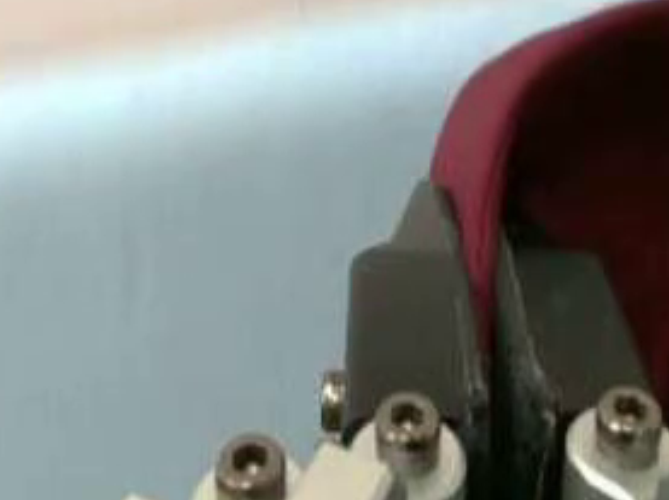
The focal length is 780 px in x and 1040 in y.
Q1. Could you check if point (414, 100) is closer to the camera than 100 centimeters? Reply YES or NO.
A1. YES.

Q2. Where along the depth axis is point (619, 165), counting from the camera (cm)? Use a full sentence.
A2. From the viewpoint of this photo, point (619, 165) is 16.0 centimeters away.

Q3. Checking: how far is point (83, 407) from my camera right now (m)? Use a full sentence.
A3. Looking through the camera, point (83, 407) is about 0.543 meters away.

